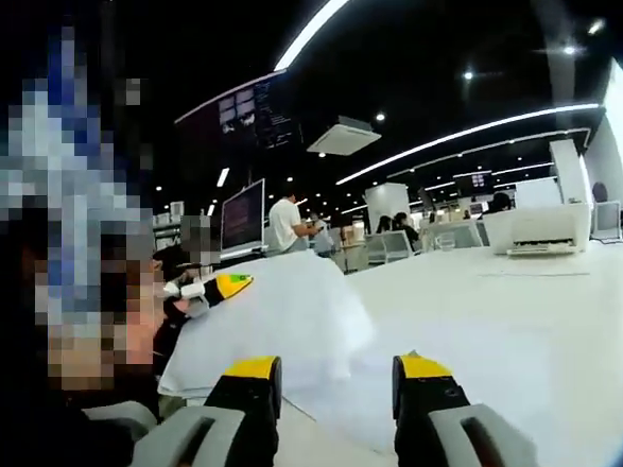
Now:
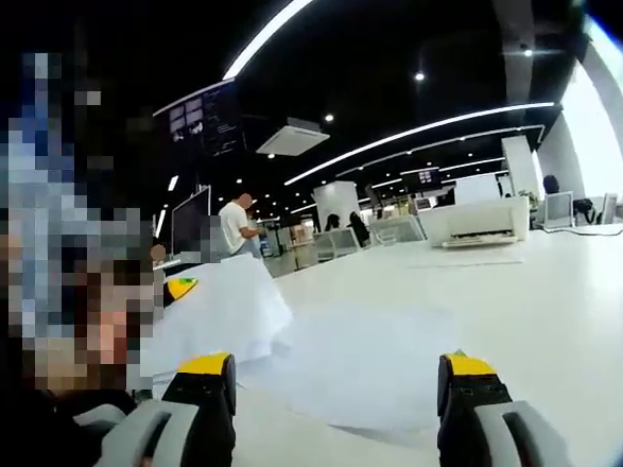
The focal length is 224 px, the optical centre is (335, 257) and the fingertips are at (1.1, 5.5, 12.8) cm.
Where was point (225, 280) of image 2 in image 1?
[285, 277]
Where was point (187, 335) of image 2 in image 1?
[235, 342]
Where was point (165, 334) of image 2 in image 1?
[208, 338]
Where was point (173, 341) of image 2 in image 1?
[218, 347]
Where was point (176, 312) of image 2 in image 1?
[225, 313]
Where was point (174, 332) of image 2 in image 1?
[220, 337]
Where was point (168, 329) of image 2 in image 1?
[215, 332]
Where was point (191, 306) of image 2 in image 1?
[243, 306]
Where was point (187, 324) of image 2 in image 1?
[236, 328]
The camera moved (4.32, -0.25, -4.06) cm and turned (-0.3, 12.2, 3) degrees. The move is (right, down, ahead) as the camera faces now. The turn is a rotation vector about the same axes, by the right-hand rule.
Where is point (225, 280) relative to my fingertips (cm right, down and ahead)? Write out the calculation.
In image 1: (285, 277)
Lens distortion: small
Without the rotation = (285, 277) rotated by (0.3, -12.2, -3) degrees = (233, 281)
Disparity in x = 233 − 225 = 8 px, too small to triangulate
Depth ≈ 29.5 cm
Right of the camera ≈ -15.9 cm
Down from the camera ≈ 3.4 cm
From the fingertips = (right, down, depth) − fingertips = (-15.9, 3.4, 29.5) − (1.1, 5.5, 12.8) = (-17.0, -2.1, 16.7) cm
Would closing now pinch that exact spot? no
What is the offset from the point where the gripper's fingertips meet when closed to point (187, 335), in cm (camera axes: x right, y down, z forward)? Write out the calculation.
In image 1: (235, 342)
Lens distortion: too large to triangulate
Depth ≈ 21.7 cm
Right of the camera ≈ -18.1 cm
Down from the camera ≈ 9.6 cm
From the fingertips = (right, down, depth) − fingertips = (-18.1, 9.6, 21.7) − (1.1, 5.5, 12.8) = (-19.2, 4.1, 8.9) cm
Would closing now pinch that exact spot? no
